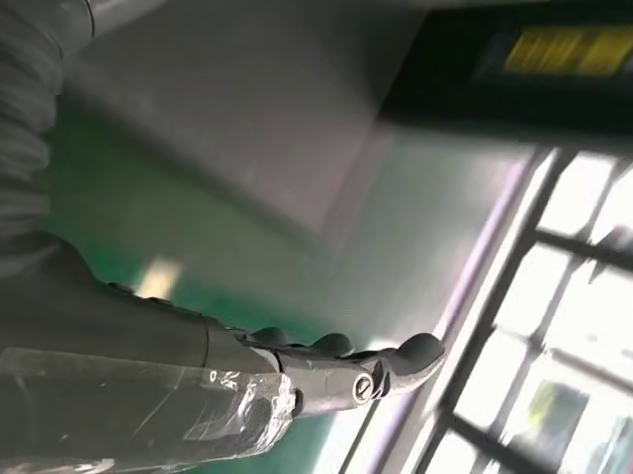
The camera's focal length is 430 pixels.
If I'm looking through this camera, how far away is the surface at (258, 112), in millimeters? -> 368
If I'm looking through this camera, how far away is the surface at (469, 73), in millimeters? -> 392
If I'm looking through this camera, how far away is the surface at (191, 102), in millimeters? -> 328
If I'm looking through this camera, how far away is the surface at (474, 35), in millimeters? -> 401
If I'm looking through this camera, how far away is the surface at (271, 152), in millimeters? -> 390
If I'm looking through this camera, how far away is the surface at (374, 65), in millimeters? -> 432
